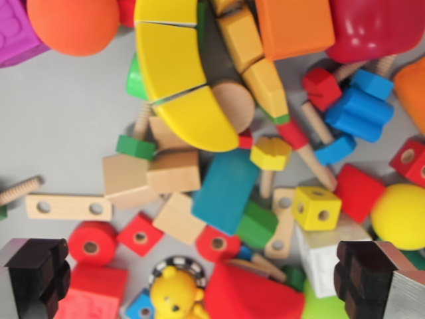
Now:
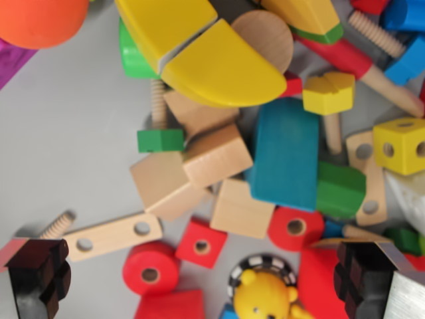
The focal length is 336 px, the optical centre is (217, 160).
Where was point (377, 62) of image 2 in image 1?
[312, 142]
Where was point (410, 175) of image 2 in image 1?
[309, 230]
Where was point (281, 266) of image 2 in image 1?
[197, 270]
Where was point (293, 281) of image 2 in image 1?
[203, 285]
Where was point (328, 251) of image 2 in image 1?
[235, 269]
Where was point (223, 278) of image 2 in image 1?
[149, 267]
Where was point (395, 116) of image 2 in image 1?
[314, 184]
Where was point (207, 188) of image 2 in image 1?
[160, 194]
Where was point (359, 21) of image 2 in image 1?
[308, 110]
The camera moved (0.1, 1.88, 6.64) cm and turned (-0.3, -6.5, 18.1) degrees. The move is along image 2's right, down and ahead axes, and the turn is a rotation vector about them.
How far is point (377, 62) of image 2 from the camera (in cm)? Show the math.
Match in image 1: (312, 142)
Lens distortion: small
With the camera's turn undone = (312, 142) rotated by (0.3, 6.5, -18.1) degrees = (343, 104)
Parallax in y = 104 - 62 = 42 px
Pixels from centre = 104 - 160 = -56 px
Depth = (focal length * move down - pixels from centre * move ahead) / parallax = (336 * 1.88 - (-56) * 6.64) / 42 = (631.68 - (-371.84)) / 42 = 1003.52 / 42 = 23.9 cm
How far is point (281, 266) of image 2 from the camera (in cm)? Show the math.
Match in image 1: (197, 270)
Lens distortion: small
With the camera's turn undone = (197, 270) rotated by (0.3, 6.5, -18.1) degrees = (270, 263)
Parallax in x = 270 - 281 = -11 px
Pixels from centre = 270 - 217 = 53 px
Depth = (focal length * move right - pixels from centre * move ahead) / parallax = (336 * 0.1 - 53 * 6.64) / (-11) = (33.6 - 351.92) / (-11) = -318.32 / (-11) = 28.9 cm
